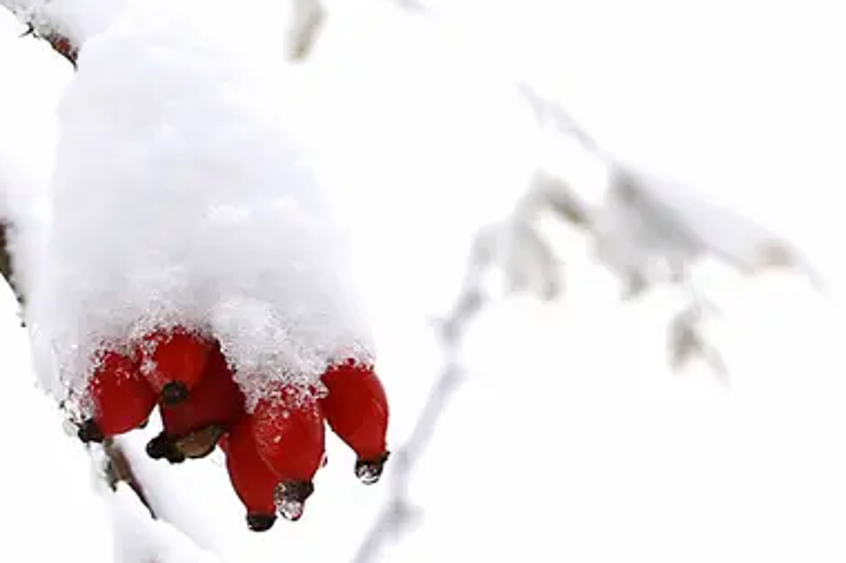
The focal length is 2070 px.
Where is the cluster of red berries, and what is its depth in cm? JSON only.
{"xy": [232, 428], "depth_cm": 27.5}
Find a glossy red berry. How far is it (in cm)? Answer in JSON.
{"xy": [290, 443], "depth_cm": 26.6}
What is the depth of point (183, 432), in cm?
27.4
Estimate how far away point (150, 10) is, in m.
0.295
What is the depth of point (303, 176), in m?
0.279
